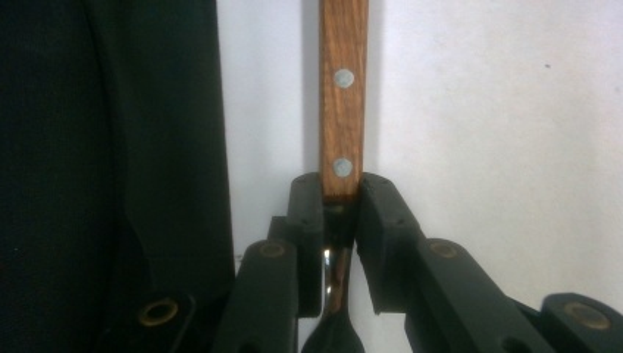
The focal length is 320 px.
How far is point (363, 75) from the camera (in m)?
0.087
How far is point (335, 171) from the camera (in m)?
0.090
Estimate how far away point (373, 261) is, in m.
0.078
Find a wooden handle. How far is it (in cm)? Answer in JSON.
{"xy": [338, 94], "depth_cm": 8.7}
